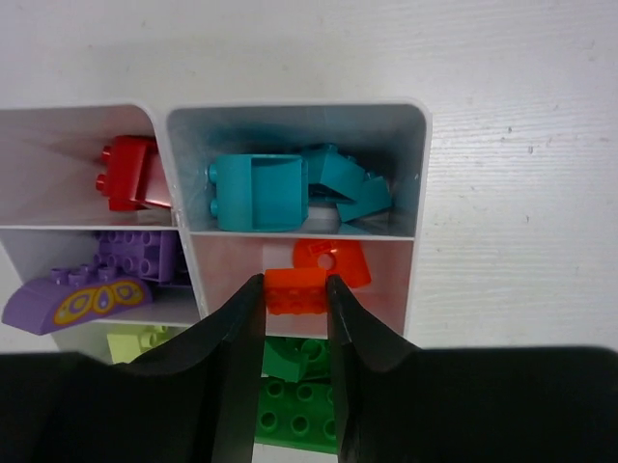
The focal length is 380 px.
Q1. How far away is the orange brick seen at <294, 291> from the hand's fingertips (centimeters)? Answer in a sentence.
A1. From the fingertips, the distance to the orange brick seen at <294, 291> comes to 1.3 cm.

